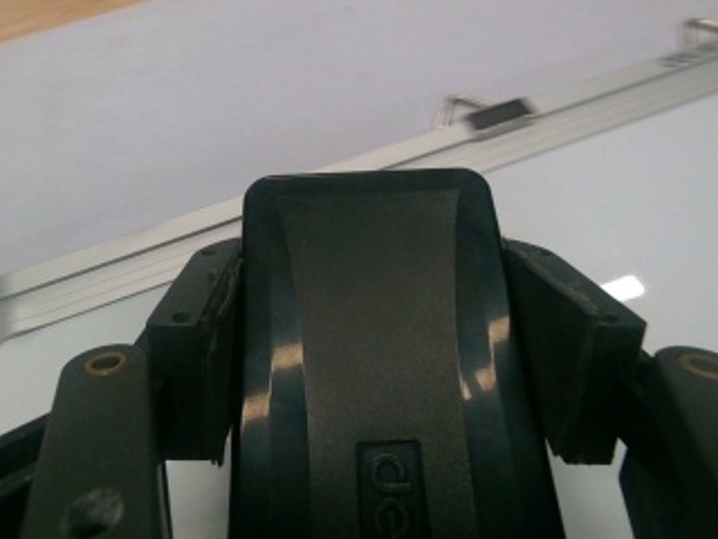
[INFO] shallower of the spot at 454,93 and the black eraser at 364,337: The black eraser at 364,337
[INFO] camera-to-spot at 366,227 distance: 94 mm
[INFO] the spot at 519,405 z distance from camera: 81 mm
